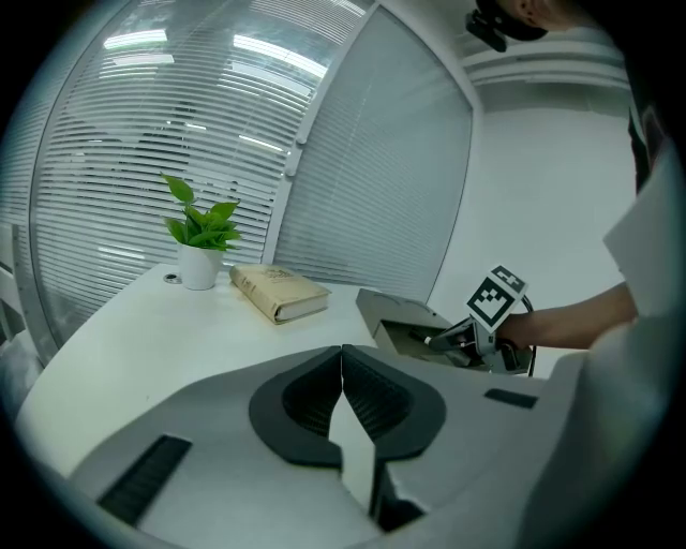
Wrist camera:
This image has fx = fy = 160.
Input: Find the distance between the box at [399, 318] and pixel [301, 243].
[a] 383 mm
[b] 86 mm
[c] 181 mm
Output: a
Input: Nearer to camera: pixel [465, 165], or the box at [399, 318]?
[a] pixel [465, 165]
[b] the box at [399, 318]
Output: b
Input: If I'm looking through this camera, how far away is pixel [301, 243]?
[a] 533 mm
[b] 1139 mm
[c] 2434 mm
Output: a
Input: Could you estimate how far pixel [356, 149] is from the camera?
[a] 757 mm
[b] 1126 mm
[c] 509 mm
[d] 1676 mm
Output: c
